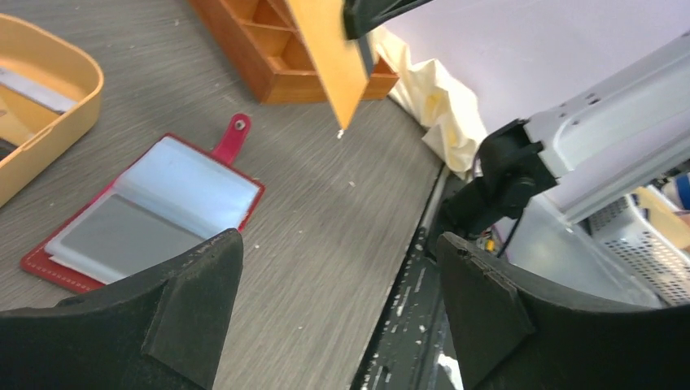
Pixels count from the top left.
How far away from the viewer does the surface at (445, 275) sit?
Maybe 13.6 centimetres.

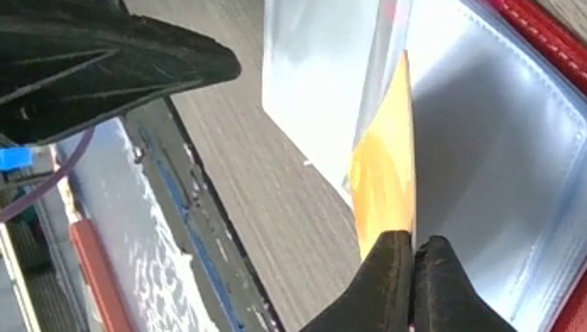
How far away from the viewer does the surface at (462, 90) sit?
Maybe 15.7 centimetres.

